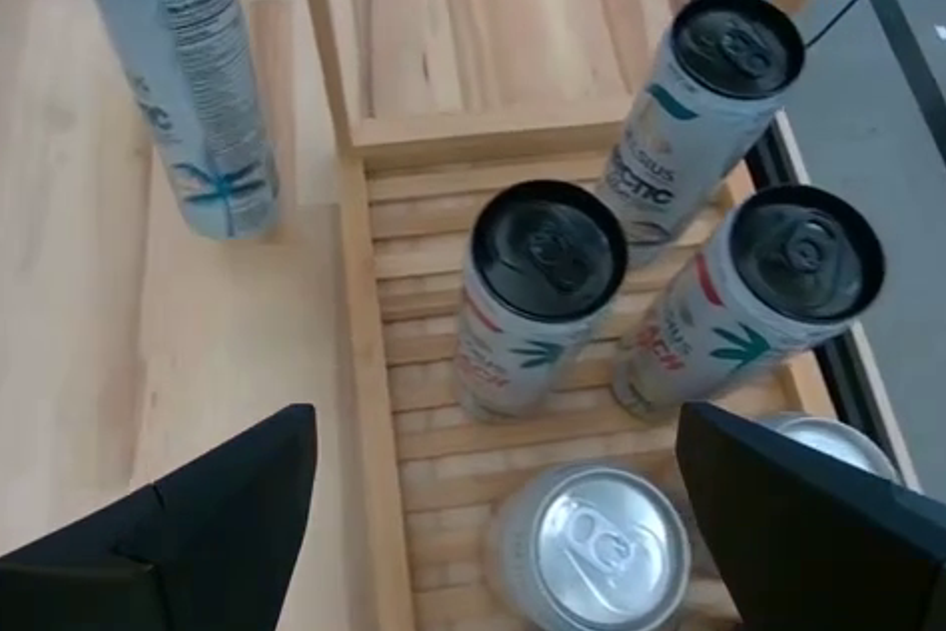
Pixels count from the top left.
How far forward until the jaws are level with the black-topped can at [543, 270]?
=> 11.9 cm
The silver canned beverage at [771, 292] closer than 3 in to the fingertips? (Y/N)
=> N
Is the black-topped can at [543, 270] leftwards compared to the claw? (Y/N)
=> N
